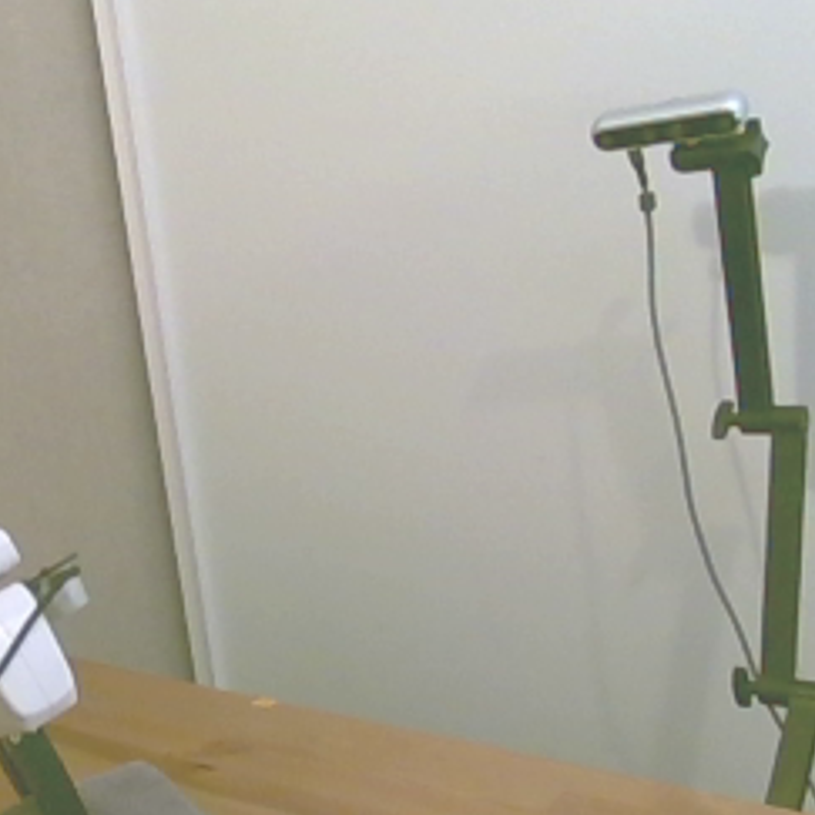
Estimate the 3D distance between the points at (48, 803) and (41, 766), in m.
0.02
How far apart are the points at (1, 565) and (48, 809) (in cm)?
15.6
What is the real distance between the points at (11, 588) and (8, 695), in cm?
5.9
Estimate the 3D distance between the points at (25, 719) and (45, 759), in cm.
8.4
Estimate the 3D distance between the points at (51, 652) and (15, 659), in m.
0.02
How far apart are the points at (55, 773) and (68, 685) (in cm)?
9.4
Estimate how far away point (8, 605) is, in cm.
70.3
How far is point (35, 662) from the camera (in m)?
0.70
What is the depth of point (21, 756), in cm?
76.3
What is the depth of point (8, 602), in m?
0.70
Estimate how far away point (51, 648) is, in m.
0.70
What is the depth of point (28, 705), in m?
0.69
